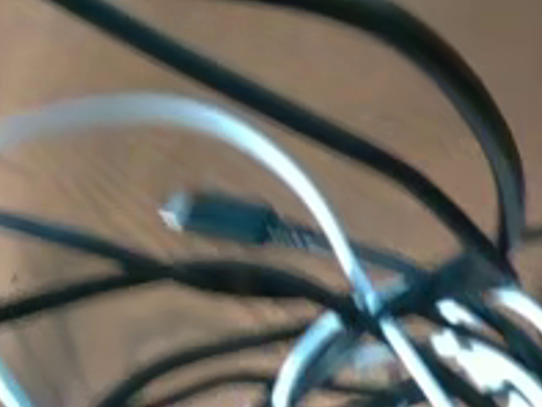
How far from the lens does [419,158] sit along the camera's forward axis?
13.10 inches

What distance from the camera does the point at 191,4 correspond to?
0.48m

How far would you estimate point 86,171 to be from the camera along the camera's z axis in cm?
49.6

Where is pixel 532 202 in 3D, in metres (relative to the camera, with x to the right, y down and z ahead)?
(0.088, -0.001, 0.291)

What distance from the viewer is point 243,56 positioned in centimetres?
43.1

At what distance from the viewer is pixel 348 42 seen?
1.252 ft

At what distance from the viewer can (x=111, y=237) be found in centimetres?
45.8

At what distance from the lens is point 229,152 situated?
1.357ft

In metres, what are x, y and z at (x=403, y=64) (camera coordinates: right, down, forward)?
(0.053, -0.055, 0.354)

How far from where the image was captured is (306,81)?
0.39m

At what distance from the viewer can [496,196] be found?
29.7 cm
